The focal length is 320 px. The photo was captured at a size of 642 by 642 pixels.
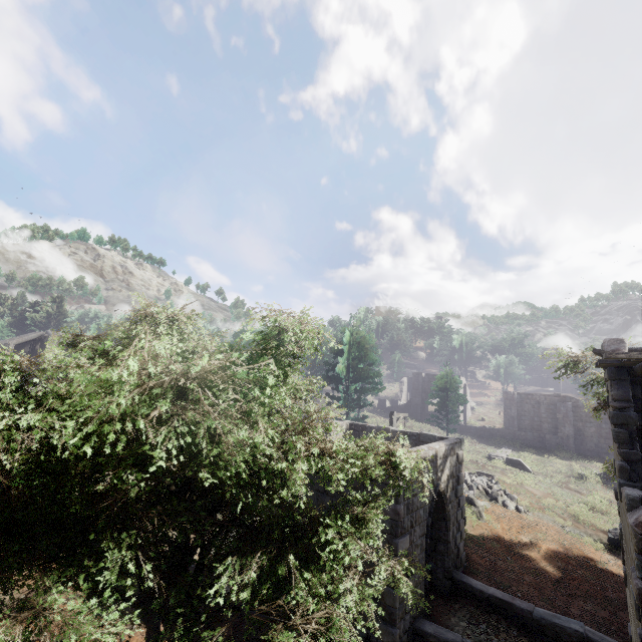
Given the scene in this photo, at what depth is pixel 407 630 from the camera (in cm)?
880

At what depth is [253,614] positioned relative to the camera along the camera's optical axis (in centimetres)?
439

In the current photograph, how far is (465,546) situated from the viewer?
1405 centimetres

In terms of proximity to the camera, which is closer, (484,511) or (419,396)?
(484,511)

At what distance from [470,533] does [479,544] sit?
806mm

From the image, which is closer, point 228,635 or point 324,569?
point 324,569

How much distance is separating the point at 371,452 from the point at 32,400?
15.8ft

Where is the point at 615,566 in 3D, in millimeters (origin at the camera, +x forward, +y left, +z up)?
(14688, -13471, -11222)

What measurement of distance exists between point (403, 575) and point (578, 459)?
36.5 meters

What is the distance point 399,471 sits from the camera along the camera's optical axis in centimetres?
525

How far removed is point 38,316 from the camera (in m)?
60.6

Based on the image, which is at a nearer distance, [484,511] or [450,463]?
[450,463]

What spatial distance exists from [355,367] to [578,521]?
16782 mm

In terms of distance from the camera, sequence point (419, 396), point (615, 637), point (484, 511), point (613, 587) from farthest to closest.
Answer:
point (419, 396) → point (484, 511) → point (613, 587) → point (615, 637)

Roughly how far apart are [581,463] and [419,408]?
1665 cm

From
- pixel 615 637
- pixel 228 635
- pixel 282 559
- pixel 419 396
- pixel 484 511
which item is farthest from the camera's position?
pixel 419 396

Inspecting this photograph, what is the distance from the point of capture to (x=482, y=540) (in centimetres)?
1515

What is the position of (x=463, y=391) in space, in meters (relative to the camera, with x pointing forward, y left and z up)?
(44.31, -19.73, -9.76)

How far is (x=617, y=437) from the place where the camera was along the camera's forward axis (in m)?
8.78

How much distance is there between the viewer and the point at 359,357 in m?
27.3

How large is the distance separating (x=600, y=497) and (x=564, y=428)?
1228 centimetres

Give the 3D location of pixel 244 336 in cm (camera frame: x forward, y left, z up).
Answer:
(411, 98, -20)

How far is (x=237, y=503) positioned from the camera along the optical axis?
6.79 m
